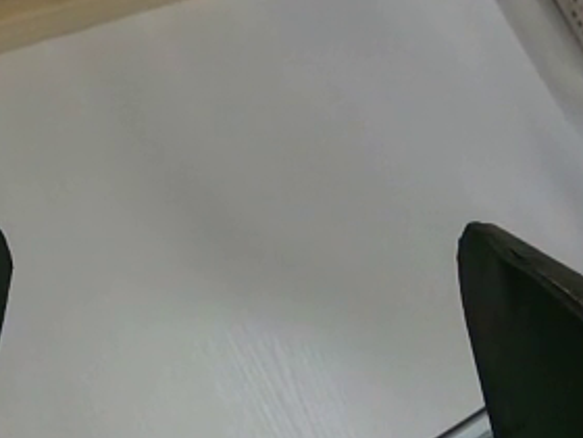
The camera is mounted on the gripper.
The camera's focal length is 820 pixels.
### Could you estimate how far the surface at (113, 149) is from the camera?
580mm

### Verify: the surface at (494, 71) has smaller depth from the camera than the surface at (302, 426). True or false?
false

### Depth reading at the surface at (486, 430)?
629mm

